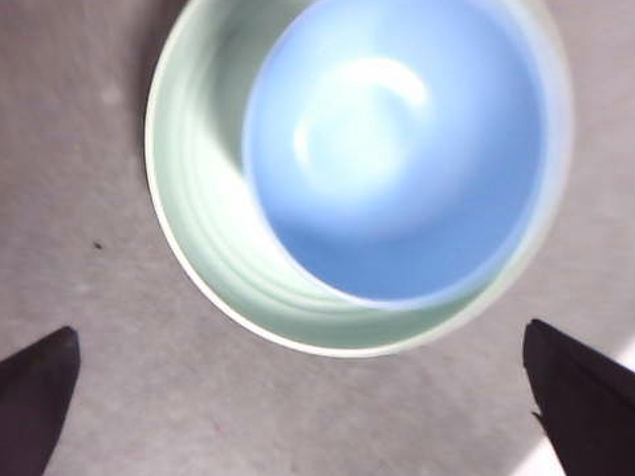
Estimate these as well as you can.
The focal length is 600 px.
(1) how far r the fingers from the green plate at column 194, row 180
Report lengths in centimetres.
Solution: 16.9
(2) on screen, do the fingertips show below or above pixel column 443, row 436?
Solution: above
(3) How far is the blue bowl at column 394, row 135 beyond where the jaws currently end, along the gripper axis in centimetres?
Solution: 18.9
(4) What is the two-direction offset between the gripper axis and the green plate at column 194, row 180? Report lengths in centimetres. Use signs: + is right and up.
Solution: -5.2, -2.0
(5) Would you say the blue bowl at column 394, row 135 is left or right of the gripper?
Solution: right
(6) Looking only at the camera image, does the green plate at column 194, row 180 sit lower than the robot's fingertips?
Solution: no
